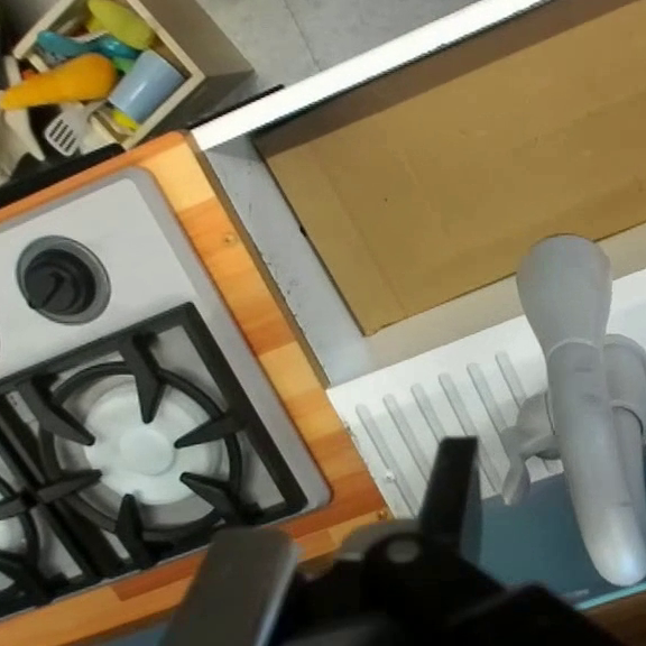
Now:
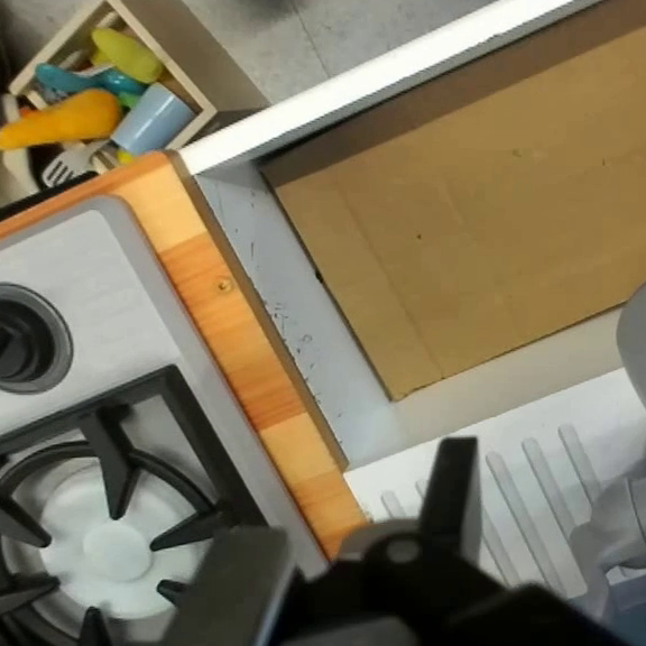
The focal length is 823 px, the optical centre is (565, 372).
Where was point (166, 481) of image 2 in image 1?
[186, 394]
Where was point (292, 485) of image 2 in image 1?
[284, 399]
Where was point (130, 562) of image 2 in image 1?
[157, 459]
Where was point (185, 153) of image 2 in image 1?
[196, 132]
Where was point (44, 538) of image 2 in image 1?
[89, 438]
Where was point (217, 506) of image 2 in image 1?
[226, 413]
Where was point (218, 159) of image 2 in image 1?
[223, 138]
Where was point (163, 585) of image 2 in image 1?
[184, 476]
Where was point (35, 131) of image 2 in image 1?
[37, 93]
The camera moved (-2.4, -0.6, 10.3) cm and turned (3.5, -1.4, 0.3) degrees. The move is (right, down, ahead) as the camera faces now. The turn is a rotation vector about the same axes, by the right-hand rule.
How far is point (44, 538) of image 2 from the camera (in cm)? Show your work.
Match in image 1: (89, 438)
Lens distortion: small
Corrected for the turn = (89, 438) rotated by (-3.5, 1.4, -0.3) degrees = (113, 490)
Shift in x = 113 − 44 = 69 px
Pixels from centre = 113 − 565 = -452 px
Depth = (focal length × move right − pixels from centre × move ahead) / shift = (823 × (-2.4) − (-452) × 10.3) / 69 = (-1975.2 − (-4655.6)) / 69 = 2680.4 / 69 = 38.8 cm
